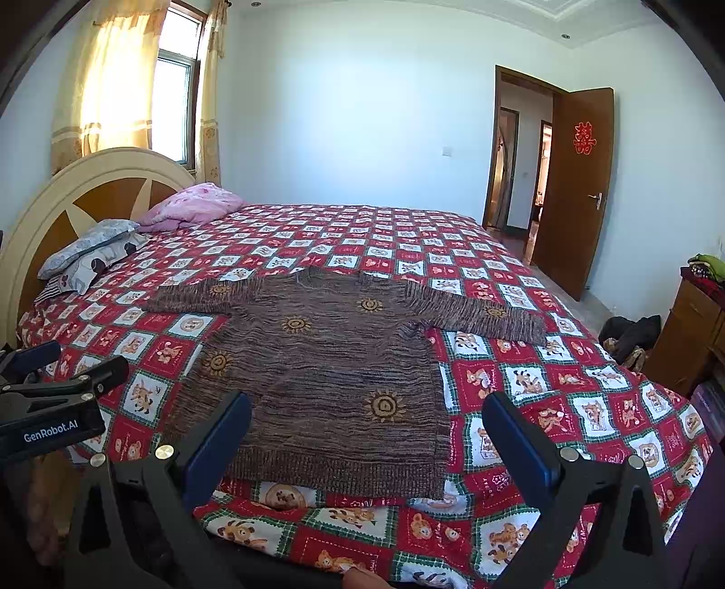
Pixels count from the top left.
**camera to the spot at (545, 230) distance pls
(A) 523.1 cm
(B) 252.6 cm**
B

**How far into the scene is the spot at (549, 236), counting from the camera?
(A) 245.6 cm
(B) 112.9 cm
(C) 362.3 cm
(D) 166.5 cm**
A

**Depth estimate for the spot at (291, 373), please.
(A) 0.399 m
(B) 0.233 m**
A

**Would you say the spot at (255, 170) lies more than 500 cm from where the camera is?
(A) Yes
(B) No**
B

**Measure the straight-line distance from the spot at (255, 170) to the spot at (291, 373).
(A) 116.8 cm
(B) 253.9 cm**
B

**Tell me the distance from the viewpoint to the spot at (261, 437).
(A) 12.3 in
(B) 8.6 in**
A

